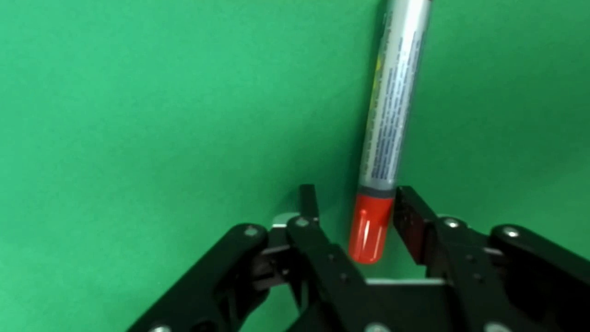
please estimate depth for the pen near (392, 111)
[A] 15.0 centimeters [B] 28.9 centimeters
[A]
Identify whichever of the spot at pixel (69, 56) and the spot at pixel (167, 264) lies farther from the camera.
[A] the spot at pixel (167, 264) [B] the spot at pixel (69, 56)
[A]
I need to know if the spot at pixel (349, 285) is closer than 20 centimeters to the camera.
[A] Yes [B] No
[A]
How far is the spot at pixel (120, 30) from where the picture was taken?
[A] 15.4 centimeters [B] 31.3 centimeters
[A]
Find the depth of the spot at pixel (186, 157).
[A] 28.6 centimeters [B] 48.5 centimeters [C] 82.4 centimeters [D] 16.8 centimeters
[D]
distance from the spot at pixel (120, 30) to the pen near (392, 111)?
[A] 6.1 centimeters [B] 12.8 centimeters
[B]
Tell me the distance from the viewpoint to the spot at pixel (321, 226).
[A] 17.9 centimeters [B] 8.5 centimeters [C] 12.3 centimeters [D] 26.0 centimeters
[A]
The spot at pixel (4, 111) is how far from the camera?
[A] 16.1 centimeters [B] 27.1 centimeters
[A]
